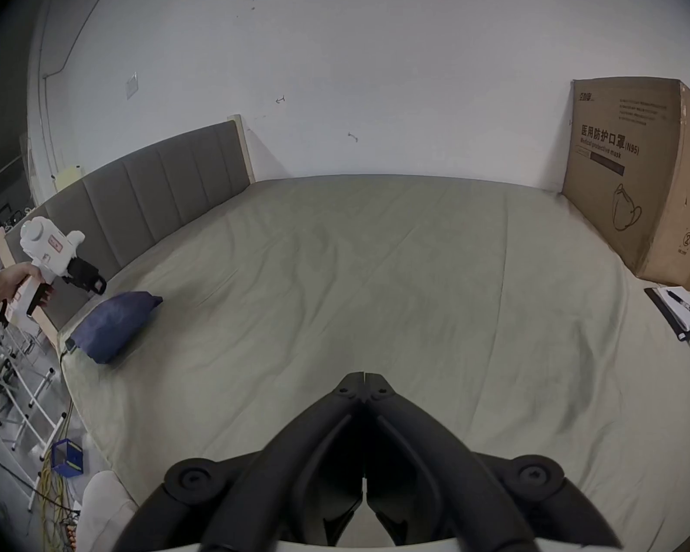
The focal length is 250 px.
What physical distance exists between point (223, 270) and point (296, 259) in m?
0.17

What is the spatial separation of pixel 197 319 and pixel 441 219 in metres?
0.58

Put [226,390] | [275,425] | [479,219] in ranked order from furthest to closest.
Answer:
[479,219]
[226,390]
[275,425]

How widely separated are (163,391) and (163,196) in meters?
0.79

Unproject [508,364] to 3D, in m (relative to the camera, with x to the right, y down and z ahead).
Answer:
(0.202, 0.112, 0.251)

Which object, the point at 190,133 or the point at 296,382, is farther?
the point at 190,133

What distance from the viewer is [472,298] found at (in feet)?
1.15

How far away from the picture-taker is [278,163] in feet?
3.75

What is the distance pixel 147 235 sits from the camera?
71.2 cm

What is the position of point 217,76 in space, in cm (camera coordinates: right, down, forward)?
(-70.1, -105.1, 91.3)

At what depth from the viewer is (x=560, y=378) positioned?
21.2 cm

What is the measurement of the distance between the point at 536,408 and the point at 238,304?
467mm

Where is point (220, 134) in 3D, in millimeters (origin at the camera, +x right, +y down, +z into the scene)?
(-593, -655, 940)

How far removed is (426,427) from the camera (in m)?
0.06

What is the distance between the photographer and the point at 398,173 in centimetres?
99.1

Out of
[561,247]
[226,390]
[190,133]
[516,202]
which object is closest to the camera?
[226,390]

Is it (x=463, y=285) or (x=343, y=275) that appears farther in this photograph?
(x=343, y=275)

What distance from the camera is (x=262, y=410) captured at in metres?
0.25

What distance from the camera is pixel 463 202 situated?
65.4 cm

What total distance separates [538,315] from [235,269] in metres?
0.58

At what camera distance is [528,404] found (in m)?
0.20

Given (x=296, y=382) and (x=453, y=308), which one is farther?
(x=453, y=308)

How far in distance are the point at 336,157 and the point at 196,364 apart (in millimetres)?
999
